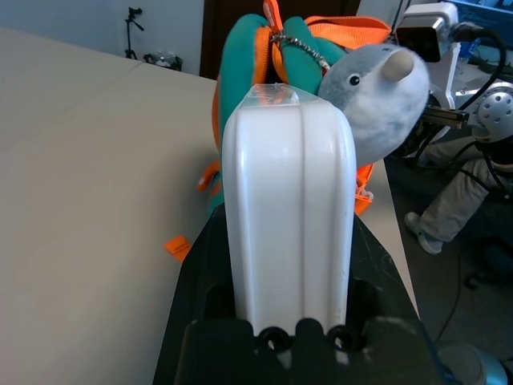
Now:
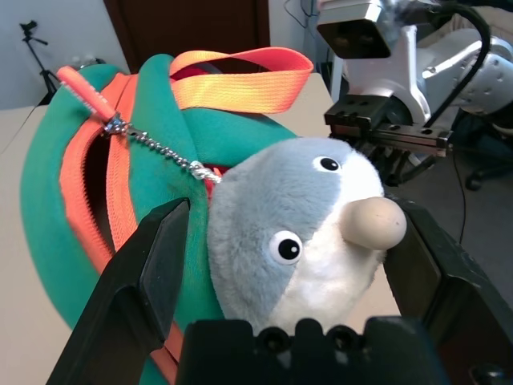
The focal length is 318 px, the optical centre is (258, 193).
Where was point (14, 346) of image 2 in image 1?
[96, 192]
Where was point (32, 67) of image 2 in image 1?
[121, 44]
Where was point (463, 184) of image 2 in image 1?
[464, 278]
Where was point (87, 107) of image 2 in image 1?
[268, 20]
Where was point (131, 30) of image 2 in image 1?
[215, 44]
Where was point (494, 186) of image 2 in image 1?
[493, 291]
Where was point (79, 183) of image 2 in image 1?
[264, 45]
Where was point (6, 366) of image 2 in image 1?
[89, 202]
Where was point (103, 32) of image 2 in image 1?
[191, 37]
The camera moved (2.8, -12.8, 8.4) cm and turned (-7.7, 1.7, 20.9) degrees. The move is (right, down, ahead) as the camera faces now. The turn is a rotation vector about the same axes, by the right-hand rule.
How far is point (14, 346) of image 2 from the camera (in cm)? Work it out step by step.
Match in image 1: (96, 192)
Lens distortion: small
With the camera's turn undone = (96, 192) rotated by (7.7, -1.7, -20.9) degrees = (87, 210)
Disparity in y = 210 − 346 = -136 px
Pixels from centre = 210 − 193 = 17 px
Depth = (focal length × move down − pixels from centre × move ahead) / disparity = (318 × (-12.8) − 17 × 8.4) / (-136) = (-4070.4 − 142.8) / (-136) = -4213.2 / (-136) = 31.0 cm
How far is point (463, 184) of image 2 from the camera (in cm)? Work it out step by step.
Match in image 1: (464, 278)
Lens distortion: small
With the camera's turn undone = (464, 278) rotated by (7.7, -1.7, -20.9) degrees = (458, 159)
Disparity in y = 159 − 184 = -25 px
Pixels from centre = 159 − 193 = -34 px
Depth = (focal length × move down − pixels from centre × move ahead) / disparity = (318 × (-12.8) − (-34) × 8.4) / (-25) = (-4070.4 − (-285.6)) / (-25) = -3784.8 / (-25) = 151.4 cm
